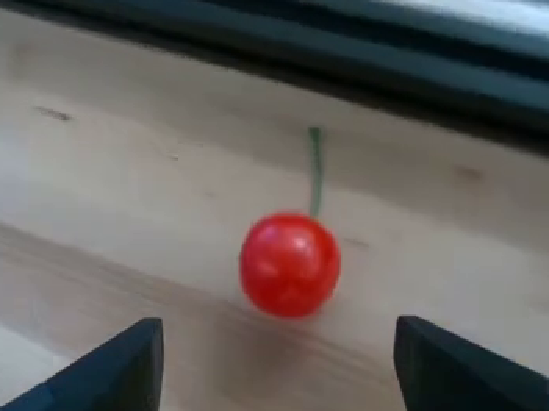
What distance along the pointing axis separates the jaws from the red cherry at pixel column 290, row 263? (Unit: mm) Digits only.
13

